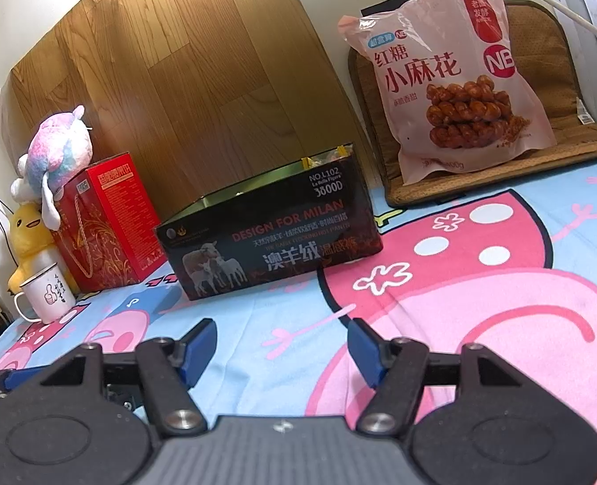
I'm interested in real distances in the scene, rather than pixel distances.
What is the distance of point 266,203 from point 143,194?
337 mm

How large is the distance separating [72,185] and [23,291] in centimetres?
22.1

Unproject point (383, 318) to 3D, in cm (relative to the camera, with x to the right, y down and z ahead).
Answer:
(5.3, 4.7, 19.7)

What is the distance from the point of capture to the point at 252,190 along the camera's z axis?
10.83 inches

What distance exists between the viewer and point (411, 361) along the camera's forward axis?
0.085 m

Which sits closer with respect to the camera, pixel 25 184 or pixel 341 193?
pixel 341 193

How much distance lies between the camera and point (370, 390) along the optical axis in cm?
15.0

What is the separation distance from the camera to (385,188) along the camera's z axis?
428 mm

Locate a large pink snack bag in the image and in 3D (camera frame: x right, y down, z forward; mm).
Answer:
(457, 73), at (187, -196, 317)

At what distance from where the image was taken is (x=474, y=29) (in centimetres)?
29.4

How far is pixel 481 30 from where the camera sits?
291mm

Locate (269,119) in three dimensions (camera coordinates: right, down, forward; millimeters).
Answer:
(-42, -184, 471)

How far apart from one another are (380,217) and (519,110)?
0.225 m

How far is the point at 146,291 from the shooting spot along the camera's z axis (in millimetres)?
414

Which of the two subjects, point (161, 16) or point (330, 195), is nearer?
point (330, 195)

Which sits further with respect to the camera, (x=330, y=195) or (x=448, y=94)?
(x=448, y=94)

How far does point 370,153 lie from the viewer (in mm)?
478

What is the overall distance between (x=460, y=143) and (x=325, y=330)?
28.2 cm
